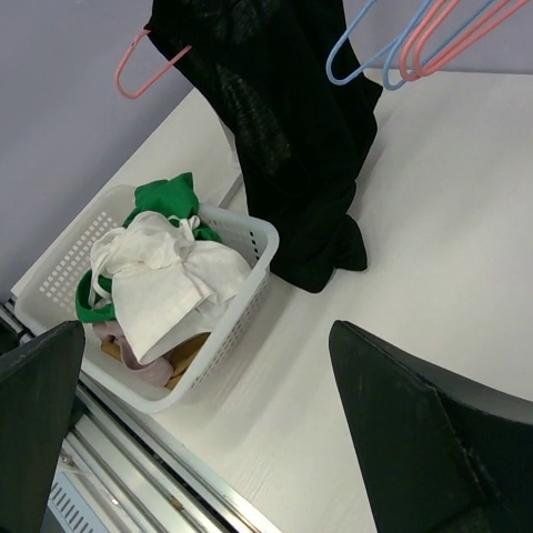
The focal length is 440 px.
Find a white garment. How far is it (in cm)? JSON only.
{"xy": [176, 282], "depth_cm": 51.1}
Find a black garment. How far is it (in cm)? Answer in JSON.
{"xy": [303, 130], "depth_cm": 55.6}
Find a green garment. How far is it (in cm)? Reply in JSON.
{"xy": [166, 197], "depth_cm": 60.2}
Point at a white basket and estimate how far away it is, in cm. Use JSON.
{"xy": [47, 300], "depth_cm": 67.6}
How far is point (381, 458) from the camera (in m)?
0.106
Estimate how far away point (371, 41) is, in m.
0.747
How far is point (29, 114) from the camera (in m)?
0.815
